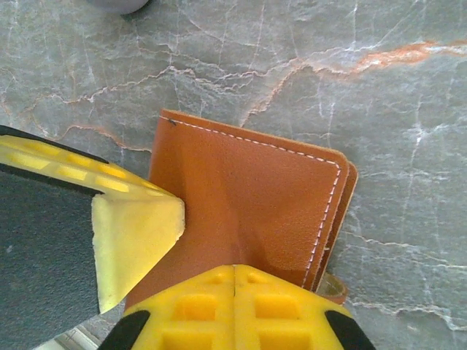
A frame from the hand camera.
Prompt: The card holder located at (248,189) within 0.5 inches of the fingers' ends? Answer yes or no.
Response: no

